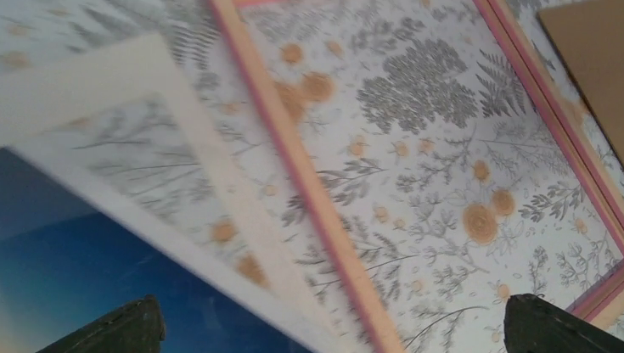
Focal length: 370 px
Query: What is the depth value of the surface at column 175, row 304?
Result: 25.3cm
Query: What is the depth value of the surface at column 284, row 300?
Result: 27.4cm
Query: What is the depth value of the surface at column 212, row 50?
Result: 32.0cm
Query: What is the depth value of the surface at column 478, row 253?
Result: 33.8cm
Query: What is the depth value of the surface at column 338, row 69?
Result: 35.4cm
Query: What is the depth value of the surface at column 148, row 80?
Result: 29.5cm
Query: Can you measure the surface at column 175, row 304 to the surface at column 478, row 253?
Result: 26.5cm
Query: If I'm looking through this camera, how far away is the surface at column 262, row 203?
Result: 29.2cm
